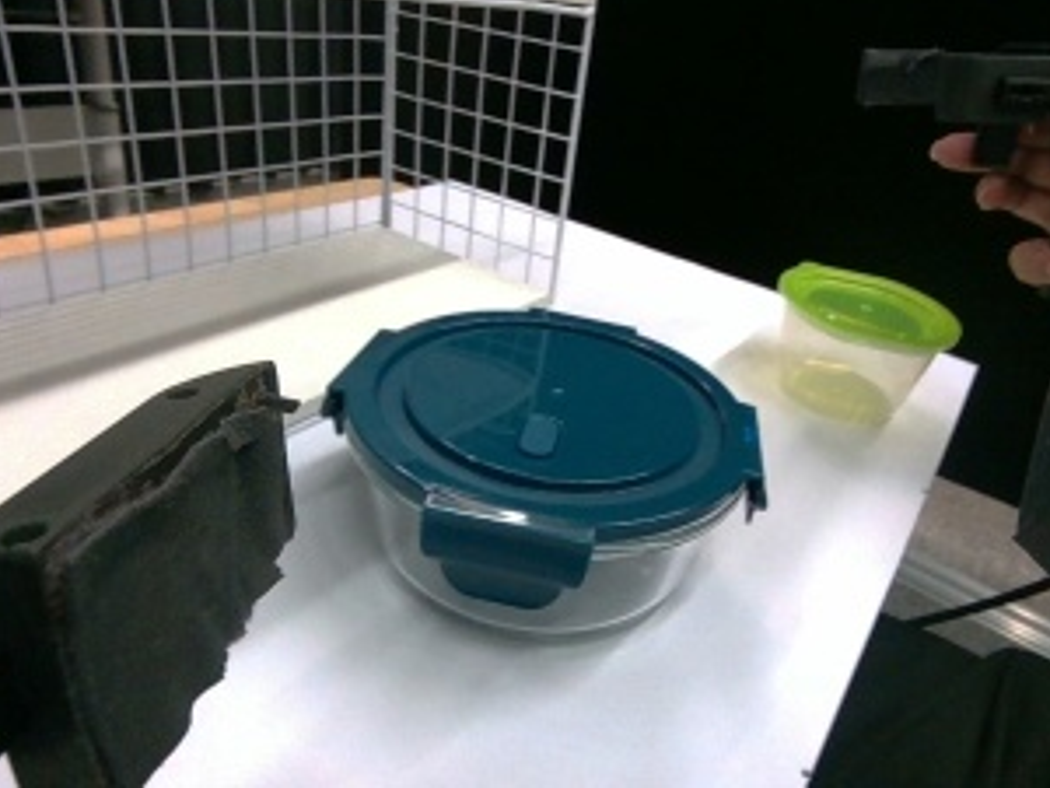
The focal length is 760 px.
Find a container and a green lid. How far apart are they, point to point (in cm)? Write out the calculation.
Container: pixel (554, 446), depth ≈ 25.4 cm
Green lid: pixel (876, 302), depth ≈ 45.9 cm
Offset across the image ≈ 19.8 cm
Depth offset = 45.9 − 25.4 = 20.5 cm
Distance = √(offset across the image² + depth offset²) = √(19.8² + 20.5²) = 28.5 cm
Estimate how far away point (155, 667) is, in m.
0.066
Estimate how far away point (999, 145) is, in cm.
36.2
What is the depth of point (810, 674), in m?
0.271
